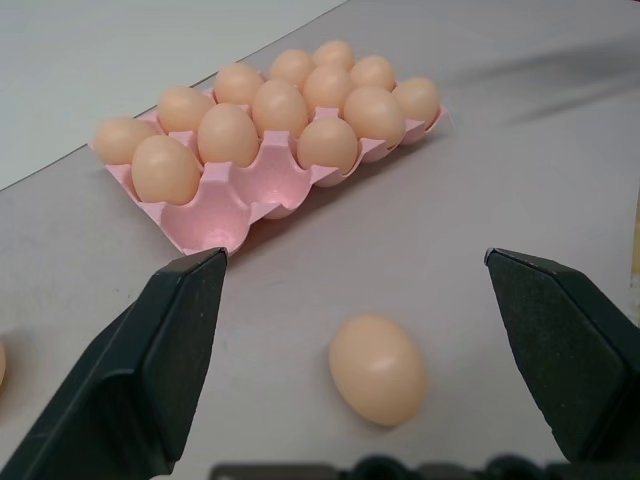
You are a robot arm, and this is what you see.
(1) Any idea how far the surface at (593, 448) is from the surface at (195, 246)?
Solution: 7.4 inches
(2) Any idea how far the surface at (291, 171) is from the surface at (275, 325)?
Solution: 4.0 inches
(3) Any idea how far the surface at (147, 172) is from the surface at (96, 287)?
Solution: 2.7 inches
